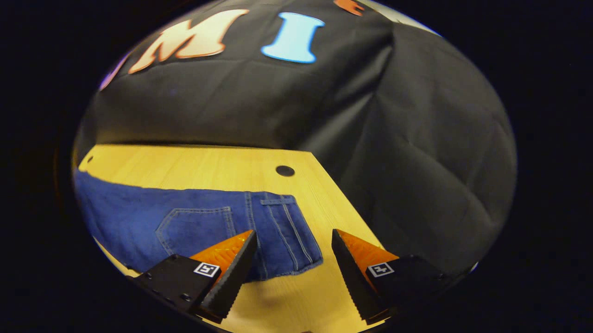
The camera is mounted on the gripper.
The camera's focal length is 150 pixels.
- How far back from the lens is the back pocket at 194,226?
A: 27 centimetres
B: 11 centimetres
C: 17 centimetres
D: 7 centimetres
- C
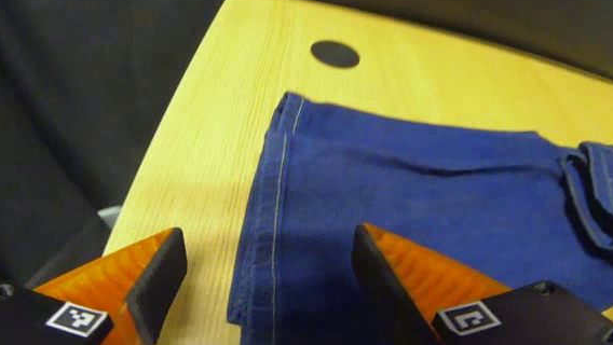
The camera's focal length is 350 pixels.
- How far back from the lens is the cuffs at 262,238?
A: 4 centimetres
B: 10 centimetres
C: 21 centimetres
- C
